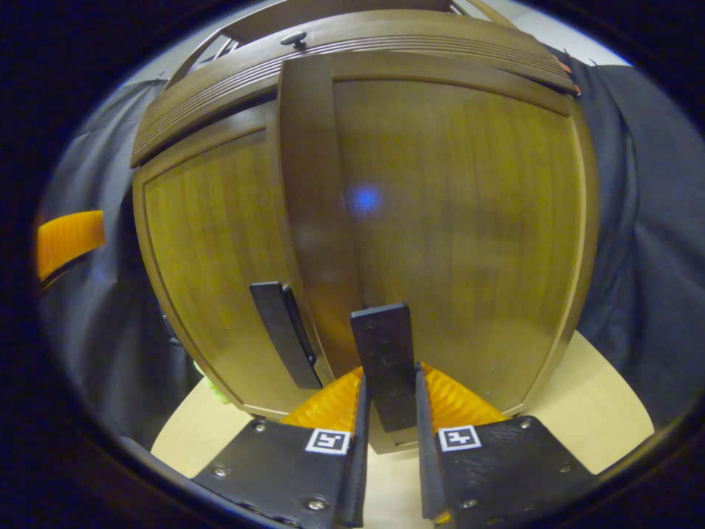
- foreground pick, the spot at pixel <488, 207> vs the spot at pixel <246, 259>: the spot at pixel <488, 207>
- the spot at pixel <479, 134> depth (from camera): 9 cm
- the spot at pixel <488, 207> to the spot at pixel <246, 259> straight line: 15 cm
- depth reading for the spot at pixel <371, 123>: 10 cm
- viewer distance to the spot at pixel <382, 109>: 10 cm
- the spot at pixel <443, 135> z distance from camera: 10 cm
- the spot at pixel <382, 366> distance from viewpoint: 12 cm
- the spot at pixel <371, 123> → the spot at pixel <382, 109> length: 1 cm
